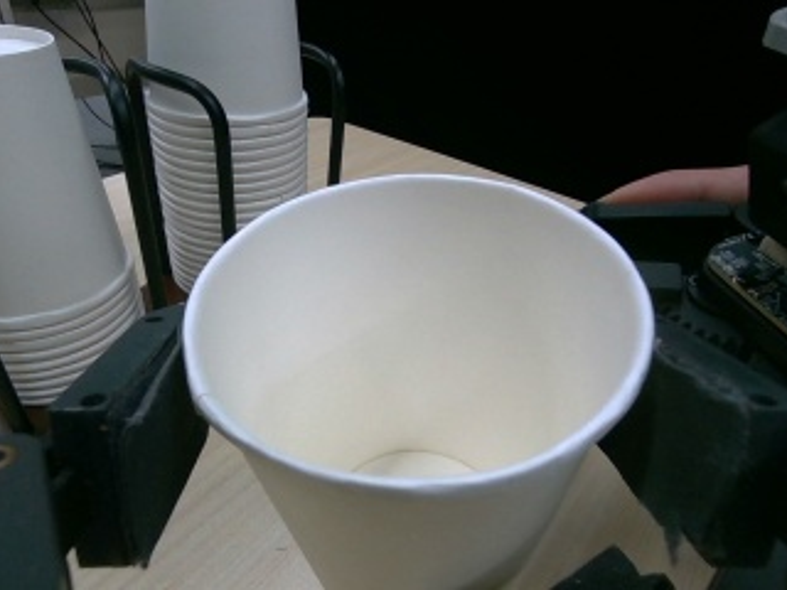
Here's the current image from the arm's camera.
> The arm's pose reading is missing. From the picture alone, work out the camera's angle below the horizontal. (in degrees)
36
